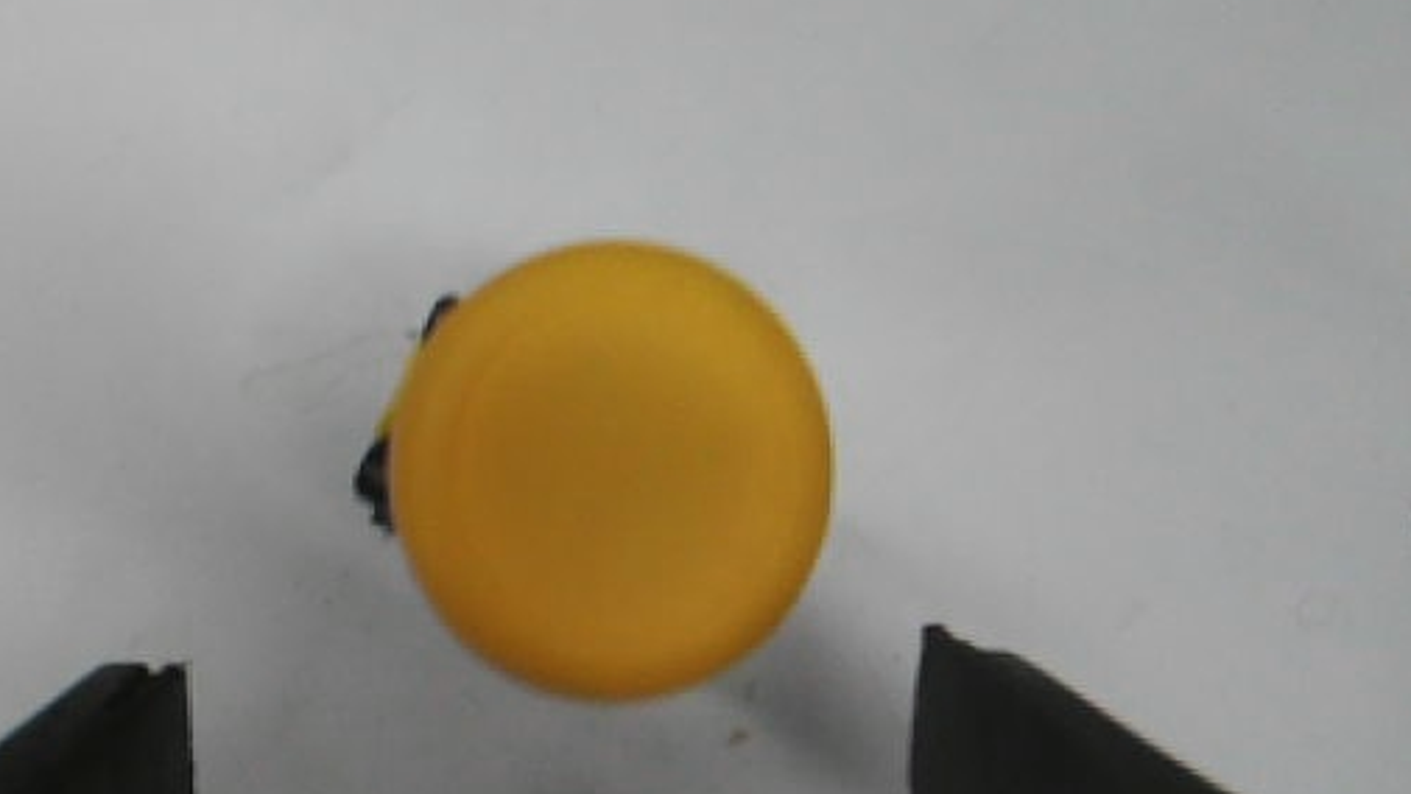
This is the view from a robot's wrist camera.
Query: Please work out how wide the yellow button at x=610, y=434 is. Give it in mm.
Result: Around 39 millimetres, I'd say.
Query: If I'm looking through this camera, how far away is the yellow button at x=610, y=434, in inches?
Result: Depth: 4.6 inches.
